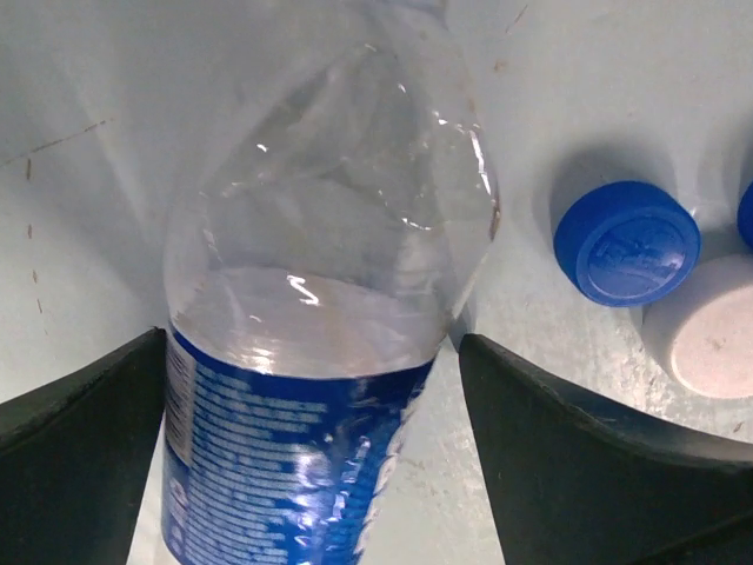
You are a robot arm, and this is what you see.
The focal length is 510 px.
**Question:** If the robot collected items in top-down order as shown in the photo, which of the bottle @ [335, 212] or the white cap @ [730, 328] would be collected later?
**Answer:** the white cap

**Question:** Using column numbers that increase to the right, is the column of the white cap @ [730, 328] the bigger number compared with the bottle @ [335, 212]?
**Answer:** yes

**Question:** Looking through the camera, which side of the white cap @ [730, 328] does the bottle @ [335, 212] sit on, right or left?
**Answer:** left

